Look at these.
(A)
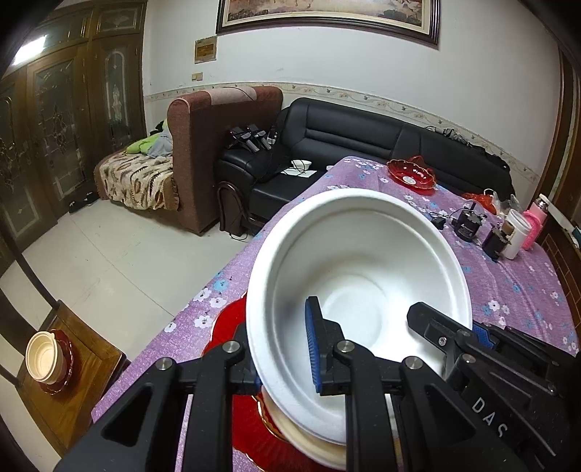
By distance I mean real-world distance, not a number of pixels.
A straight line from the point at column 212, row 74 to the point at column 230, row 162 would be 4.5 feet long.
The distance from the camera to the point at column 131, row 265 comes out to 4.0 feet.
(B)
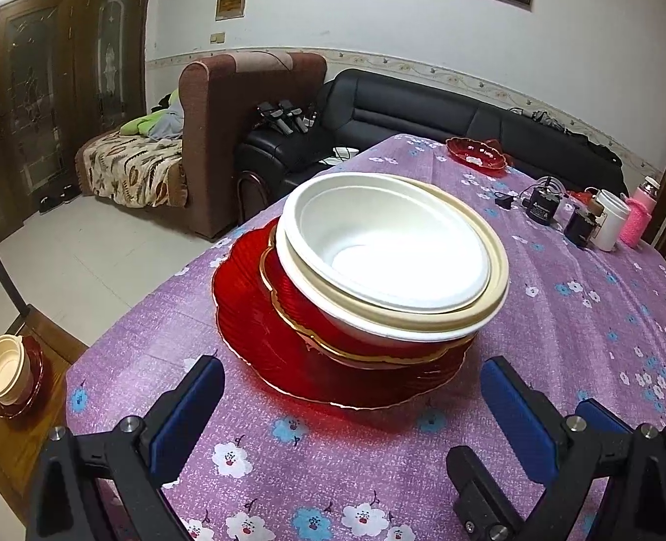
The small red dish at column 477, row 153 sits 2.3 feet from the camera.
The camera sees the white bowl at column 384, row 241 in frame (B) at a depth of 0.8 feet.
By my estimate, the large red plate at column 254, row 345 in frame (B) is 0.7 feet from the camera.
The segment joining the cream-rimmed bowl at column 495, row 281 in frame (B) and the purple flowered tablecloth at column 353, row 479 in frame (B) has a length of 0.5 feet.
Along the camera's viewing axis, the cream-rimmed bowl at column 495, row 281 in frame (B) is 0.5 feet out.
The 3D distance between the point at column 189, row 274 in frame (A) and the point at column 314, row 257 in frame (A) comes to 4.1 feet.
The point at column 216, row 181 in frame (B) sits 4.4 feet from the camera.
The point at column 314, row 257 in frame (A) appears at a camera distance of 0.4 feet.
